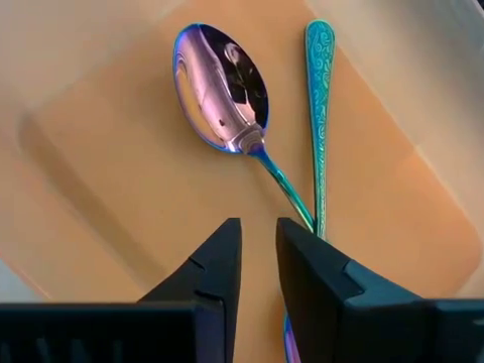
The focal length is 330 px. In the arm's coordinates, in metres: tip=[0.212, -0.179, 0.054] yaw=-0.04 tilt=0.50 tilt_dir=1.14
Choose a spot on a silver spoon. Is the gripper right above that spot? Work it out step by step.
Silver spoon: pixel (219, 81)
Going straight down, the gripper lands at: (229, 227)
Offset right in the picture ≈ -0.011 m
Offset up in the picture ≈ 0.067 m
Picture right, in the arm's axes = (cos(yaw), sin(yaw)) = (cos(-0.04), sin(-0.04)) = (0.999, -0.040)
Picture up, in the arm's axes = (-sin(yaw), cos(yaw)) = (0.040, 0.999)
Move = offset right × picture right + offset up × picture up = -0.011 × (0.999, -0.040) + 0.067 × (0.040, 0.999) = (-0.008, 0.067) m
Goal = tip + move = (0.212, -0.179) + (-0.008, 0.067) = (0.204, -0.112) m
Length of the move = √((-0.008)² + 0.067²) = 0.067 m
Lined up (within 0.02 m)? 0.067 ≥ 0.02, so no
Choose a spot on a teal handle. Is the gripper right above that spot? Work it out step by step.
Teal handle: pixel (320, 33)
Going straight down, the gripper lands at: (229, 227)
Offset right in the picture ≈ 0.049 m
Offset up in the picture ≈ 0.107 m
Picture right, in the arm's axes = (cos(yaw), sin(yaw)) = (cos(-0.04), sin(-0.04)) = (0.999, -0.040)
Picture up, in the arm's axes = (-sin(yaw), cos(yaw)) = (0.040, 0.999)
Move = offset right × picture right + offset up × picture up = 0.049 × (0.999, -0.040) + 0.107 × (0.040, 0.999) = (0.053, 0.105) m
Goal = tip + move = (0.212, -0.179) + (0.053, 0.105) = (0.265, -0.074) m
Length of the move = √(0.053² + 0.105²) = 0.118 m
Lined up (within 0.02 m)? 0.118 ≥ 0.02, so no
